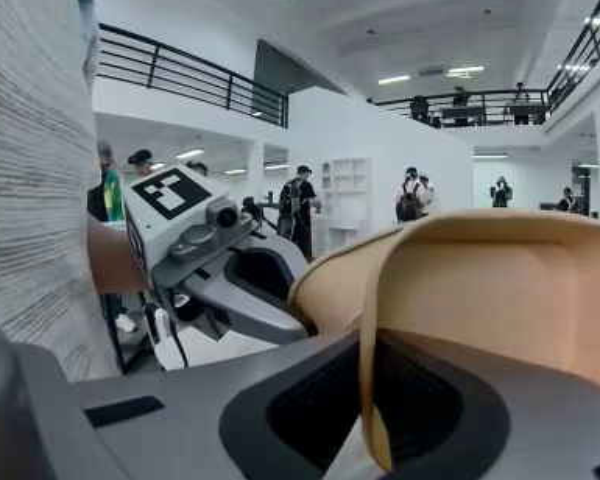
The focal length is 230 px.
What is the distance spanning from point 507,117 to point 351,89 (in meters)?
4.39

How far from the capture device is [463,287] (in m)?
0.11

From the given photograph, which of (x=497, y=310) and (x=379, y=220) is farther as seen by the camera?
(x=379, y=220)

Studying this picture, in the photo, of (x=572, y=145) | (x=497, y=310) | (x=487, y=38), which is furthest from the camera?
(x=487, y=38)

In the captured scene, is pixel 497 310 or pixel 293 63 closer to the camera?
pixel 497 310

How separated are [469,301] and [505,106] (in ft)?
18.96

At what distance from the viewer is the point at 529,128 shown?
293.7cm

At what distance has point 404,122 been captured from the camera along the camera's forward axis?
347.6 cm

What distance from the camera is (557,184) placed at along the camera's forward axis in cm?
322.8

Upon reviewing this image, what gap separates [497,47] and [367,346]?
7.91 m

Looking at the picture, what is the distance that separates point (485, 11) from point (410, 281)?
6.97 meters

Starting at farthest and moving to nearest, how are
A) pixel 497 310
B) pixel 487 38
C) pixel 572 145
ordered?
pixel 487 38 → pixel 572 145 → pixel 497 310

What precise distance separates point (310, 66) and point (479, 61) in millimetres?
4927

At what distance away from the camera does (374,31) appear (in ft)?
14.45

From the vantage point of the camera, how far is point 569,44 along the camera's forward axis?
1.98 m

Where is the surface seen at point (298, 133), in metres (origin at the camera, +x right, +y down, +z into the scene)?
(-0.114, -2.228, 4.749)

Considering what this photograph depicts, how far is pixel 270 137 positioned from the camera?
4.65 m

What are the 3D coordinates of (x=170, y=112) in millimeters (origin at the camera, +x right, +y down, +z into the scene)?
(-2191, -1924, 3478)

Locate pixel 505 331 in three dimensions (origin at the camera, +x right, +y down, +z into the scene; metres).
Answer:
(0.121, 0.063, 0.107)

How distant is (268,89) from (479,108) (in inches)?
183.66

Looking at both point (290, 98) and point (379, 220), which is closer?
point (379, 220)

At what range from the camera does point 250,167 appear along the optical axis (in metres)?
4.53

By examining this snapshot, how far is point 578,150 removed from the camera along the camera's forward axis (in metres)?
2.69
